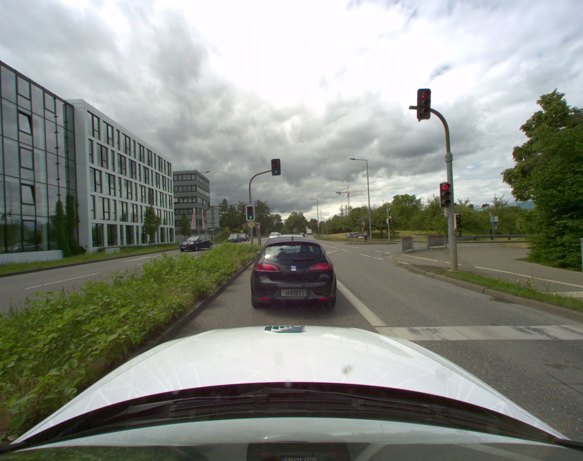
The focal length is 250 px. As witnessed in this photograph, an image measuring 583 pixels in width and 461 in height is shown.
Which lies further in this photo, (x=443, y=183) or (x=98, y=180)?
(x=98, y=180)

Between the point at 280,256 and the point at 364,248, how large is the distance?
726 inches

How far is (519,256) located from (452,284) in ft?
31.4

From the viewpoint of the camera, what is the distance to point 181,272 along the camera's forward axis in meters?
6.47

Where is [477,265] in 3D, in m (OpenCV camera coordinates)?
(7.66, 1.44, 10.60)

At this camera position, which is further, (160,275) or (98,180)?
(98,180)

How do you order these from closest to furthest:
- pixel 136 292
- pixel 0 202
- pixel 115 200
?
pixel 136 292 < pixel 0 202 < pixel 115 200

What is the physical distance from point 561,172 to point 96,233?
41292 mm

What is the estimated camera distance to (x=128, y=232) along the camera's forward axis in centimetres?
3747

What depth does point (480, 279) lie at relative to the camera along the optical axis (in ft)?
21.9

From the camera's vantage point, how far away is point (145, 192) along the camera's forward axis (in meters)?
42.8

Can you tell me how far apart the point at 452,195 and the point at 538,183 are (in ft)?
16.5

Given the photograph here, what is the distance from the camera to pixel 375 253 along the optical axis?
17817 mm

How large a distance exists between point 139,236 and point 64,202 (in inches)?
511

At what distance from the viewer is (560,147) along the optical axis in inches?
411

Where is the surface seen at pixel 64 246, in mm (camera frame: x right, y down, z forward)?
(-25592, 1799, 26844)

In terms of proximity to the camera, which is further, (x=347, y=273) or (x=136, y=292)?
(x=347, y=273)

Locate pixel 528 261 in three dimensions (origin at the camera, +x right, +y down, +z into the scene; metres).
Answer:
(10.93, 1.41, 12.00)

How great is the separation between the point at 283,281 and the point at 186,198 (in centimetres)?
7486

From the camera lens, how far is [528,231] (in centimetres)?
1258

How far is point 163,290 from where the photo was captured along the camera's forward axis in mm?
4976

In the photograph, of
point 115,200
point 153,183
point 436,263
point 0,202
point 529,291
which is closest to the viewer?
point 529,291

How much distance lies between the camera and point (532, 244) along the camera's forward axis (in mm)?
12311
